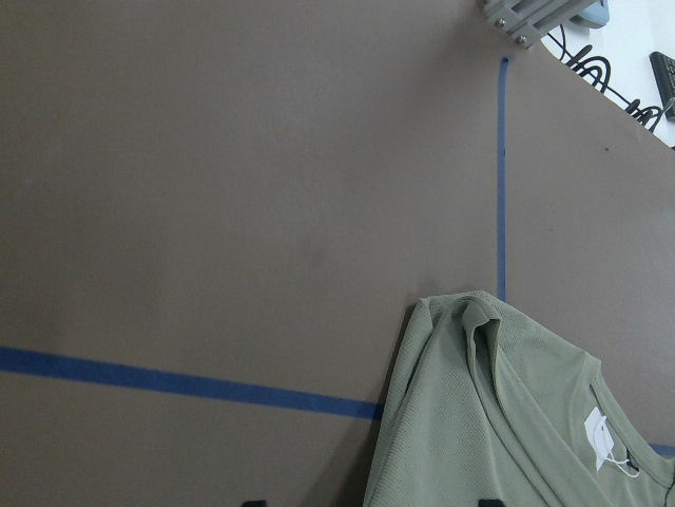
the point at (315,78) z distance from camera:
13.3 inches
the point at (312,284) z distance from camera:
11.6 inches
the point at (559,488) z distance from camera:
14.8 inches
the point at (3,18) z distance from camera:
9.3 inches
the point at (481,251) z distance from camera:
15.4 inches
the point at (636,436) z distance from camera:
17.7 inches
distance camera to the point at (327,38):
13.8 inches
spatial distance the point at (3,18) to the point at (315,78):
7.0 inches
